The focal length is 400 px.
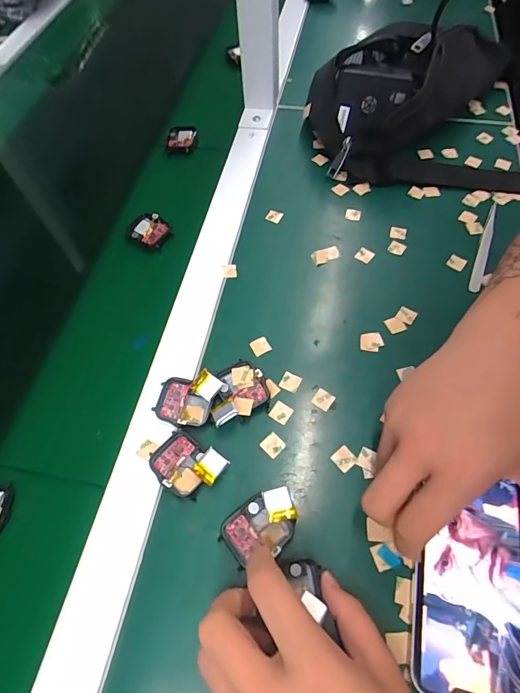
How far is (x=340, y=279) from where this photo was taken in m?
0.393

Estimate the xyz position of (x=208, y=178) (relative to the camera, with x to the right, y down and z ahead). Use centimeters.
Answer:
(-7.0, -23.0, 55.1)

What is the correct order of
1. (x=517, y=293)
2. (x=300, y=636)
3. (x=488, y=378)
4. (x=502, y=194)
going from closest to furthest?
(x=300, y=636), (x=488, y=378), (x=517, y=293), (x=502, y=194)

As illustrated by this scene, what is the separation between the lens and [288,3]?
743mm

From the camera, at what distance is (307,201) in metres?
0.448

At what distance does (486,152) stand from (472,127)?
2.16 inches

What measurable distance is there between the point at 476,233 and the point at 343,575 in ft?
1.157

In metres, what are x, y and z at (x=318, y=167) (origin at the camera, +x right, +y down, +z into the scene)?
(0.070, -0.214, 0.482)

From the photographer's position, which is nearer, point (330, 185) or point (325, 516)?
point (325, 516)

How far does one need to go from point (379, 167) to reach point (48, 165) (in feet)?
2.066

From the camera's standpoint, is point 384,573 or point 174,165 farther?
point 174,165

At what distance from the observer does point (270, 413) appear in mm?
325

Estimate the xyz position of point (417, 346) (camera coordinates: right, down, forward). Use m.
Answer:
(0.137, 0.000, 0.351)

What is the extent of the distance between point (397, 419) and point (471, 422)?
1.66 inches

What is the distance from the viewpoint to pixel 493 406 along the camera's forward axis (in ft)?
0.766

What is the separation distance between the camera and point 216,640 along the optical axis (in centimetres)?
20.6

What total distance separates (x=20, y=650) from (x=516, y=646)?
99.4 cm

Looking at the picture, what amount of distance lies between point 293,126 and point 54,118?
1.834ft

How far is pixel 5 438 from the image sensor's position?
1.002 metres

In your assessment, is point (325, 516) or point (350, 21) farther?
point (350, 21)

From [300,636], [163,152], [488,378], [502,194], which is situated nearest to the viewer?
[300,636]

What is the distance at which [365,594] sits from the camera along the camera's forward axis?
0.264 m

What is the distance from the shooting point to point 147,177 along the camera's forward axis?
0.552 metres
